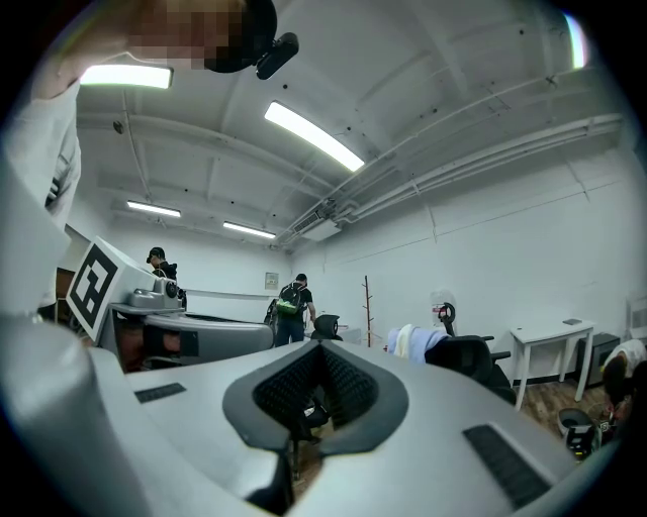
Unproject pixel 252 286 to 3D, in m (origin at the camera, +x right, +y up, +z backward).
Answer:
(-2.063, -0.622, -4.173)

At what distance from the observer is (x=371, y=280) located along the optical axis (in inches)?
105.66

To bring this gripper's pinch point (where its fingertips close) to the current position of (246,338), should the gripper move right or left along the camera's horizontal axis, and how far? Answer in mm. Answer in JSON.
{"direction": "left", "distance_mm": 67}

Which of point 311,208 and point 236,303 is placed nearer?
point 311,208

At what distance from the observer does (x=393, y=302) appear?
89.43 inches

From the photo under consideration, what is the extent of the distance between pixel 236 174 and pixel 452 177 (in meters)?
3.409

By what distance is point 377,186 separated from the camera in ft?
8.404

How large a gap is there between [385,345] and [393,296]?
82.0 cm

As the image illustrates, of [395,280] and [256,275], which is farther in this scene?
[256,275]

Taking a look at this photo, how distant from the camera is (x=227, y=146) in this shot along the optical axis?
173.7 cm

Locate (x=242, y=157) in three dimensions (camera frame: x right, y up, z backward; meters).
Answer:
(-1.245, 1.668, -1.888)

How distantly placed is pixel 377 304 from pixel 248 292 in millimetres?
3466

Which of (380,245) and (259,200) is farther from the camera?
(259,200)

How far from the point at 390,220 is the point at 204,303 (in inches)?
184.45

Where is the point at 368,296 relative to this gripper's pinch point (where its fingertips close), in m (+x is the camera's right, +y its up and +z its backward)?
(0.781, -0.482, -2.388)

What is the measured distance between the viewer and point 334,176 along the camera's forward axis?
8.434 ft

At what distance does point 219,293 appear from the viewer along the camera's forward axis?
3.577 metres

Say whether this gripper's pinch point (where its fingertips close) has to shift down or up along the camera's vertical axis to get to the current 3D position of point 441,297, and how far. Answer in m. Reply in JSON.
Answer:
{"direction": "down", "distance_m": 0.354}

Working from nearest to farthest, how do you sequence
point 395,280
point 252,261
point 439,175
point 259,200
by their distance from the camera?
point 439,175 < point 395,280 < point 259,200 < point 252,261

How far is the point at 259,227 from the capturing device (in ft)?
11.906

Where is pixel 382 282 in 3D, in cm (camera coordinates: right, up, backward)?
(102.5, -29.7, -250.1)

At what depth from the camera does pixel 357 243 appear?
309.2 cm

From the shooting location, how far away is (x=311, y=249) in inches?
173.06

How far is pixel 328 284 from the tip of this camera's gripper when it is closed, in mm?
3504

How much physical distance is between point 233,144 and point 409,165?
287.9cm

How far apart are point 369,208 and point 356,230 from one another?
78.2 centimetres

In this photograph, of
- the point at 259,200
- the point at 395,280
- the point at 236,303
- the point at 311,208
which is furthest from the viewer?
the point at 236,303
